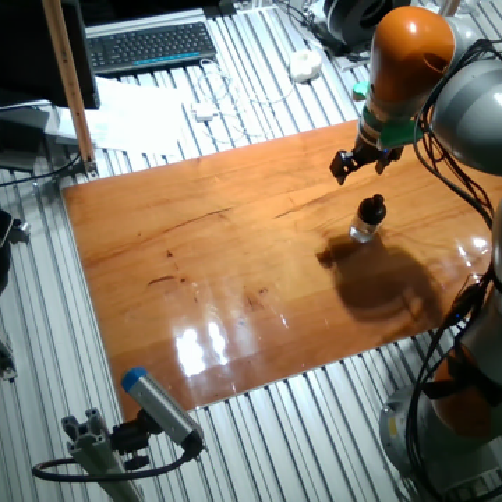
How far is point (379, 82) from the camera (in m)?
1.033
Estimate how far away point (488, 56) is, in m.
0.941
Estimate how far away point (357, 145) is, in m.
1.222
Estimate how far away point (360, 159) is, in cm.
124.9
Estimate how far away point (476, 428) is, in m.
0.947
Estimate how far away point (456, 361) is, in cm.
94.6
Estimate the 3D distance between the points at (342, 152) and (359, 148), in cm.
3.3
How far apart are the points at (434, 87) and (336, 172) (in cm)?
30.2
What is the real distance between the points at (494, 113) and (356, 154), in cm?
43.0
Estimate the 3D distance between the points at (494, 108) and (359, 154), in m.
0.425
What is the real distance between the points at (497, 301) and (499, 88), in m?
0.285
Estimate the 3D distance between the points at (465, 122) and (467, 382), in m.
0.375
